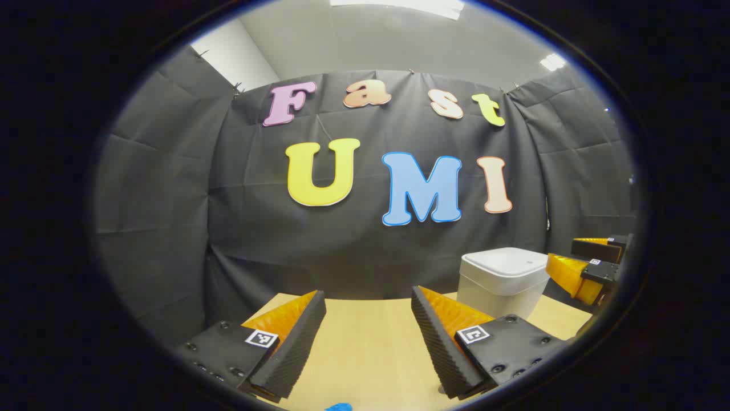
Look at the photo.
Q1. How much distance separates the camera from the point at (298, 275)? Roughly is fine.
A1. 61 centimetres

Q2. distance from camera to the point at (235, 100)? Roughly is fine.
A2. 62 centimetres

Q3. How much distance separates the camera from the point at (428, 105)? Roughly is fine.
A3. 60 centimetres

